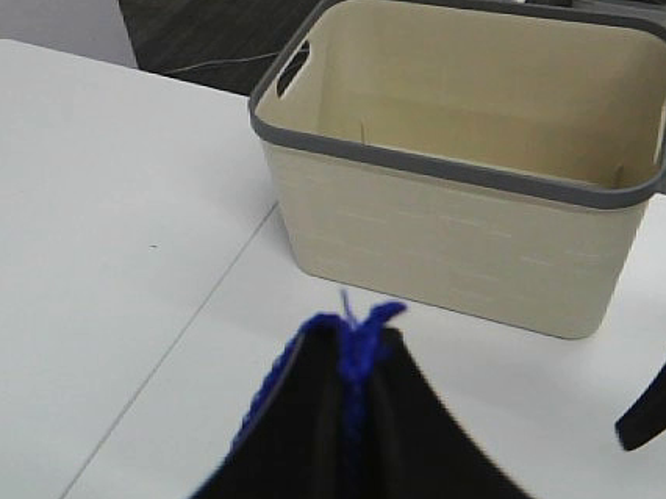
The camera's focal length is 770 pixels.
From the lens, point (24,279) is about 848 millimeters away.
The scene depth at the cream basket @ (443,240) is 688 millimeters.
distance from point (227,380) to the cream basket @ (443,240) is roughly 242 millimeters
